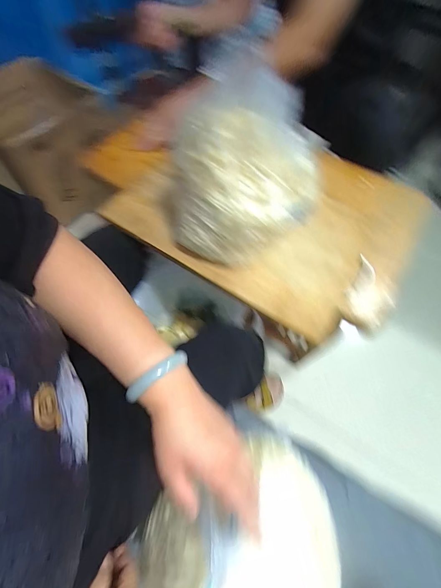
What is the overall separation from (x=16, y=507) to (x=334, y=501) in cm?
47.7

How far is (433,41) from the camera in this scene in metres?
1.003

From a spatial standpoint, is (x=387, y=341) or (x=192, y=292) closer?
(x=192, y=292)

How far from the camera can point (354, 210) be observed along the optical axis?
1.874 feet

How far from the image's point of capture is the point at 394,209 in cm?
58.0

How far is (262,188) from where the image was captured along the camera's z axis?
384 millimetres

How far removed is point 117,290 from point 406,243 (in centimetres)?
58.0

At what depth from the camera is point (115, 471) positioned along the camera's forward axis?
1.165 ft

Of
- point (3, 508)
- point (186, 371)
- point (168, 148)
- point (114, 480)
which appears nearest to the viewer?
point (3, 508)

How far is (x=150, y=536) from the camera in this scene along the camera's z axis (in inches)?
12.88

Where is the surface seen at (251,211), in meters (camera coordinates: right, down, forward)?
(0.044, -0.115, 0.378)

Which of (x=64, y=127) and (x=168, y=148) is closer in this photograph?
(x=168, y=148)

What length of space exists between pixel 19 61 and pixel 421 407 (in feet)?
6.770

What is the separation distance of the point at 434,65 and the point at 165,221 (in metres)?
1.391

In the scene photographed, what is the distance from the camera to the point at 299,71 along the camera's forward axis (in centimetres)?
80.0

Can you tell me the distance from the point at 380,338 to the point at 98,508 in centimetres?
112.1

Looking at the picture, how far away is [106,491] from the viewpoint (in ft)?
1.125

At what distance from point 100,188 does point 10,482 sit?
41.85 inches

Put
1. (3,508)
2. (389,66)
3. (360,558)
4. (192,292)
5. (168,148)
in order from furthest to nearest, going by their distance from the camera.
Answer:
1. (389,66)
2. (192,292)
3. (168,148)
4. (360,558)
5. (3,508)

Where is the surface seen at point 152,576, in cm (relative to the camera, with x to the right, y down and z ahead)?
(-7.5, 31.0, 29.6)

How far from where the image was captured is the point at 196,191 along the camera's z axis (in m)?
0.402

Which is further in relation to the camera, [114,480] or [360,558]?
[360,558]

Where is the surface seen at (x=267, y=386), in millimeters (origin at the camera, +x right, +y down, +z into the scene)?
(144, 281, 819)
